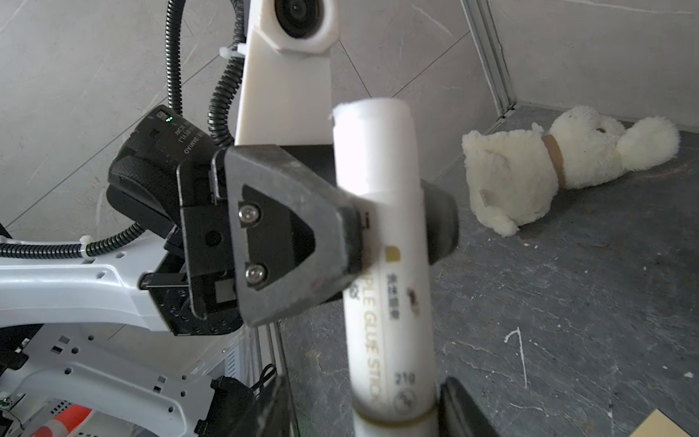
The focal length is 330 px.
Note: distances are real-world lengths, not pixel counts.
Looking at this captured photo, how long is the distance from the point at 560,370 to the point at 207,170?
0.406 meters

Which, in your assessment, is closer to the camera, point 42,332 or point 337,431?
point 42,332

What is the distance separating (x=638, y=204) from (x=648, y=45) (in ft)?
0.738

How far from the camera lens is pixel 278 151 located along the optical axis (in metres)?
0.121

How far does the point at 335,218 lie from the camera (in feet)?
0.246

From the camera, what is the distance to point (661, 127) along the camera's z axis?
0.403 metres

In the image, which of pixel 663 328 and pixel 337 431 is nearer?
pixel 663 328

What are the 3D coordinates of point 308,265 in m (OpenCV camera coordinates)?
(-0.011, 0.012, 0.091)

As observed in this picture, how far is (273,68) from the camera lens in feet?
0.470

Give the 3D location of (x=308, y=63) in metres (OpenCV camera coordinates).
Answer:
(-0.019, -0.067, 0.148)

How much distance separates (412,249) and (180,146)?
7.05 inches

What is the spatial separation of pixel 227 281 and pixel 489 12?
763 mm

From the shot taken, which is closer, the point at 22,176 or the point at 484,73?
the point at 22,176

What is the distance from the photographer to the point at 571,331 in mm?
375

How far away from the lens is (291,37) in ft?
0.447

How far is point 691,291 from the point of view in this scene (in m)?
0.332

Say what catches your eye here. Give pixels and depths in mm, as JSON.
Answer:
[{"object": "white plastic glue stick", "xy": [387, 341], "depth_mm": 79}]

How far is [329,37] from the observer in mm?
141
